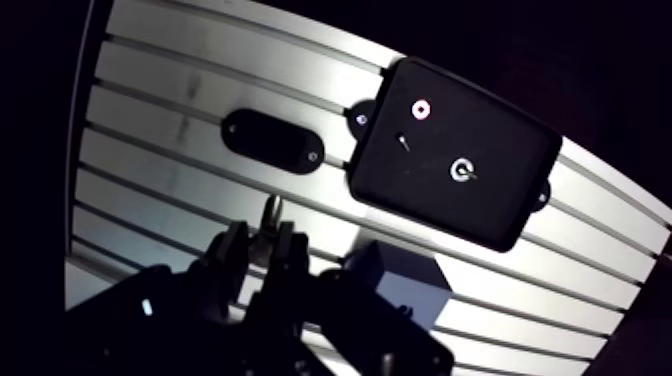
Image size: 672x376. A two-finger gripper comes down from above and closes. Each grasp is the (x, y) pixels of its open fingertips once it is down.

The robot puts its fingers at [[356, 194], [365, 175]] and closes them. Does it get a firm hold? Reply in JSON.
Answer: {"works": false, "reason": "off_balance"}

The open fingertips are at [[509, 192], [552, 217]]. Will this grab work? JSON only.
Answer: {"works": true}

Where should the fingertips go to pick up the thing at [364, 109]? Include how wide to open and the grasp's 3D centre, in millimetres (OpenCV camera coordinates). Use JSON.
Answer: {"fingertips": [[482, 105], [491, 83]], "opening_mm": 25, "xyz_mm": [155, -104, 351]}

